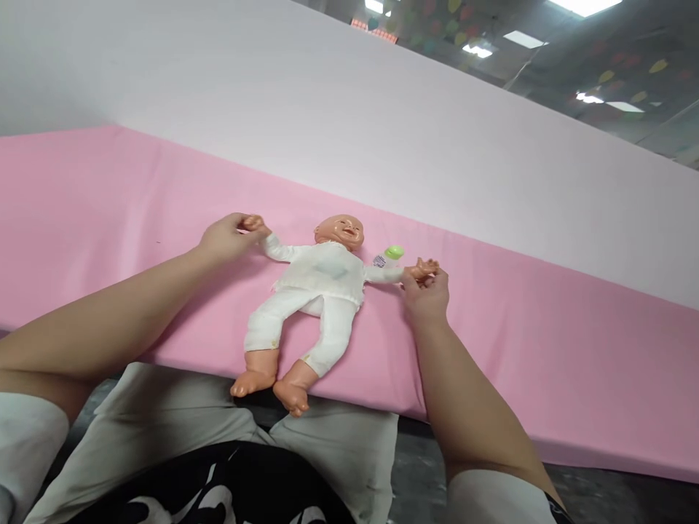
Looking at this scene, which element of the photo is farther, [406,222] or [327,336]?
[406,222]

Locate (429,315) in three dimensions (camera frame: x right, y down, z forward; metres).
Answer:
(0.137, 0.122, 0.411)

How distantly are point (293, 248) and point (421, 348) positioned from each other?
1.177 feet

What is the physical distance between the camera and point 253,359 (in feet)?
0.954

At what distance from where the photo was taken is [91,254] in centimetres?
35.2

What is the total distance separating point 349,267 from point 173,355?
13.08 inches

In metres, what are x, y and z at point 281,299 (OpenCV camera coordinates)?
(-0.109, 0.078, 0.350)

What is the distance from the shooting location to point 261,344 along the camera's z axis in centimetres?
30.0

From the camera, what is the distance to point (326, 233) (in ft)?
1.619

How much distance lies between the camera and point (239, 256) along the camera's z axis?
0.362 meters

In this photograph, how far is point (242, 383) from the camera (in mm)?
262

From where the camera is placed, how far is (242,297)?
15.13 inches

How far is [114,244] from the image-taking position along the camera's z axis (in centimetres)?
38.0

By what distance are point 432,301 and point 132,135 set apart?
1119mm

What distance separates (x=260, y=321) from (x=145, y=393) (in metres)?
0.267

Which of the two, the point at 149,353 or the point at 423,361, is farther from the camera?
the point at 423,361

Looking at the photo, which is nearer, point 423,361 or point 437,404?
point 437,404

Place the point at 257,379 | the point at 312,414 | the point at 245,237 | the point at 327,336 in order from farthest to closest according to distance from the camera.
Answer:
the point at 312,414 → the point at 245,237 → the point at 327,336 → the point at 257,379

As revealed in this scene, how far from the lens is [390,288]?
532 millimetres

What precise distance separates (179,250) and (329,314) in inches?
13.38

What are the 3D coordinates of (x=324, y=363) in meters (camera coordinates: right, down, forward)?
(-0.035, 0.182, 0.307)

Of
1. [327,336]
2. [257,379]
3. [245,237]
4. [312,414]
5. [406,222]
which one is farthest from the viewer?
[406,222]

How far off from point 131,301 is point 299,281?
230mm
